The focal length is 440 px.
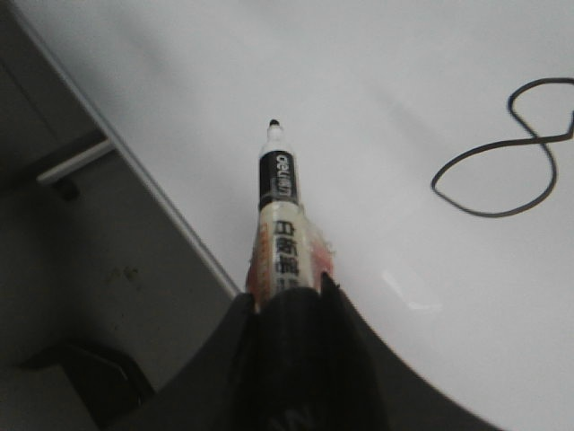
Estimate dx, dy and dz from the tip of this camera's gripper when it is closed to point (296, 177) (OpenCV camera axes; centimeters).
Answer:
(0.2, -4.3, 5.3)

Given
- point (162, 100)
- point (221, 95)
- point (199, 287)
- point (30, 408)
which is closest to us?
point (221, 95)

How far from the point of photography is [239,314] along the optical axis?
0.101 metres

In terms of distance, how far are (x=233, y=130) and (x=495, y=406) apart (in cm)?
29.2

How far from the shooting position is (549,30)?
26.5 cm

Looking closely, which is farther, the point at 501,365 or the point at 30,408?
the point at 30,408

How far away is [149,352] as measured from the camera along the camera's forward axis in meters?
1.069

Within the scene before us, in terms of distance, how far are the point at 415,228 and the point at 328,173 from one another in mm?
78

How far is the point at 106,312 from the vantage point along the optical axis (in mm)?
1102

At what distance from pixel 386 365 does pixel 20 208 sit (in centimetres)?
132.6

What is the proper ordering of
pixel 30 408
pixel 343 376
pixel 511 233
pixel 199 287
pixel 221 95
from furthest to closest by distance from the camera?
1. pixel 199 287
2. pixel 30 408
3. pixel 221 95
4. pixel 511 233
5. pixel 343 376

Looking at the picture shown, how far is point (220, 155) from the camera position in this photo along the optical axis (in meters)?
0.416

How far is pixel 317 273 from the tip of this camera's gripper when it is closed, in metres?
0.028

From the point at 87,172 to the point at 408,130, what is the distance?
3.780ft

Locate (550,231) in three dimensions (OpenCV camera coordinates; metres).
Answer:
(0.151, 0.015, 0.254)

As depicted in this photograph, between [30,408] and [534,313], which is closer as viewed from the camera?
[534,313]

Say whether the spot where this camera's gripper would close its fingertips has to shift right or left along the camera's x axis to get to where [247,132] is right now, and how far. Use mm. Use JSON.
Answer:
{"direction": "left", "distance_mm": 35}

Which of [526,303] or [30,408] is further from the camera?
[30,408]

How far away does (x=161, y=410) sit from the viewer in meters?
0.064

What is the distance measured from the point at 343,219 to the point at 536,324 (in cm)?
14.4

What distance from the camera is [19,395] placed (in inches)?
28.00

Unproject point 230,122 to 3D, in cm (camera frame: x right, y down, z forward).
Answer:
(-4.9, -7.4, 39.6)

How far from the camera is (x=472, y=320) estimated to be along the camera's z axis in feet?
0.969

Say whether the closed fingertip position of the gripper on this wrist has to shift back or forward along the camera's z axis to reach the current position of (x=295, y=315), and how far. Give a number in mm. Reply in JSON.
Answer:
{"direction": "back", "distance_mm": 19}

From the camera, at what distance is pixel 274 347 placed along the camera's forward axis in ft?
0.283

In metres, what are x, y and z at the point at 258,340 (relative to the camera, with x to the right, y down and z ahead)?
(-0.005, 0.028, 0.090)

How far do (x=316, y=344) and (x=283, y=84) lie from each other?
286mm
